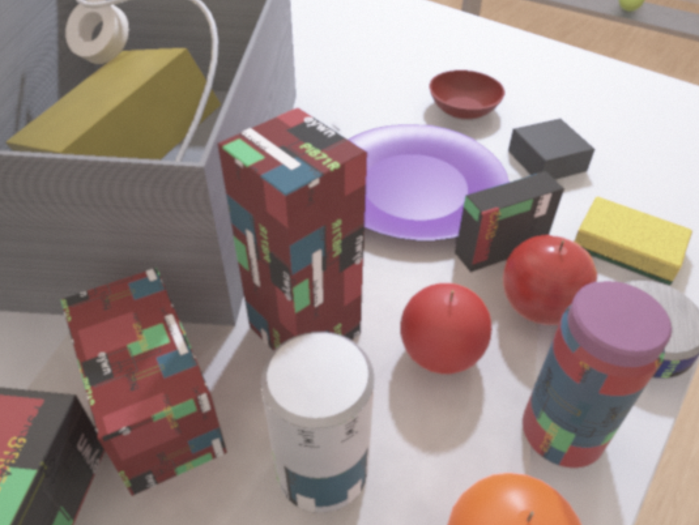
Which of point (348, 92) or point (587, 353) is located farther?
point (348, 92)

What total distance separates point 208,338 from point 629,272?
398mm

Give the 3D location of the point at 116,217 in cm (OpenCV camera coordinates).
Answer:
(-16.9, -3.3, 45.2)

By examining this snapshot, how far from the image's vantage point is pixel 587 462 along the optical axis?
0.43m

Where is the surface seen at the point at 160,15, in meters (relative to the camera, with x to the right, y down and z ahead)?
(-0.223, -0.292, 0.733)

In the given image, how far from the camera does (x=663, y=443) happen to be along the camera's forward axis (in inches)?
18.02

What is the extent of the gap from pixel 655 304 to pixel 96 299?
376 millimetres

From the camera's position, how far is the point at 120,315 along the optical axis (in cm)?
43.7

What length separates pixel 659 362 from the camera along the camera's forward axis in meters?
0.36

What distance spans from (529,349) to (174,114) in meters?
0.38

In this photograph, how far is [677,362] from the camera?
477 millimetres

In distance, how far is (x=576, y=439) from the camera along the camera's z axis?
1.344ft

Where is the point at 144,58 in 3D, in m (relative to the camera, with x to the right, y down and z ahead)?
(-0.197, -0.196, 0.598)

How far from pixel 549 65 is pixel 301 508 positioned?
709 mm

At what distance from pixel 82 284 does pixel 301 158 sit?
0.24 m

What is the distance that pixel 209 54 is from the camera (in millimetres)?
763

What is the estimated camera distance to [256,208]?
40.0cm

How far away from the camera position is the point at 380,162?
695 mm

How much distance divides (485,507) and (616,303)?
0.14 m
